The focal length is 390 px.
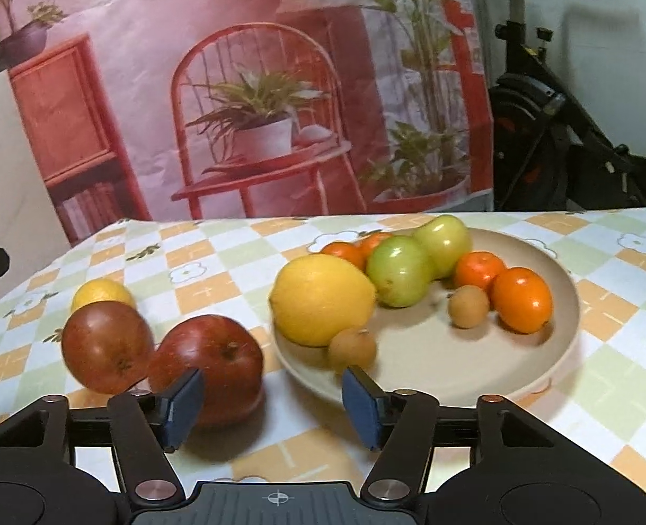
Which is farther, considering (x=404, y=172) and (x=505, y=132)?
(x=505, y=132)

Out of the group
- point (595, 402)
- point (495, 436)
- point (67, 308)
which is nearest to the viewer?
point (495, 436)

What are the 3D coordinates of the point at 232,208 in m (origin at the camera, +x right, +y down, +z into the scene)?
(-0.218, -0.133, 0.941)

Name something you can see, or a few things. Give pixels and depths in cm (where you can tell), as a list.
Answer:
- small lemon (101,294)
- plate (551,362): 17.5 cm
- red apple (212,362)
- darker apple (106,346): 21.7 cm

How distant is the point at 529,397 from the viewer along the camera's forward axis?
0.181m

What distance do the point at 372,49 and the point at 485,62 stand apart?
0.467m

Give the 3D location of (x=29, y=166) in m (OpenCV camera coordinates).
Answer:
(-0.872, -0.307, 0.933)

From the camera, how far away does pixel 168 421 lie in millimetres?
91

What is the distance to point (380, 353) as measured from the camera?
0.233 meters

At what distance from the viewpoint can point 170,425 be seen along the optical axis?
0.091 m

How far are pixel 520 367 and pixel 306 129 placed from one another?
33.48 inches

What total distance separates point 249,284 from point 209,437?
0.556 feet

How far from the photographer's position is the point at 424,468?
6.2 centimetres

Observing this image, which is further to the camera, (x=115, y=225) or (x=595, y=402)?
(x=115, y=225)

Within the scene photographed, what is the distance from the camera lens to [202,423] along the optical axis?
0.180 metres

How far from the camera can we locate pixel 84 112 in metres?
0.711

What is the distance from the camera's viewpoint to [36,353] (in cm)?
30.1

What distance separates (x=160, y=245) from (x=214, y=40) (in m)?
0.562
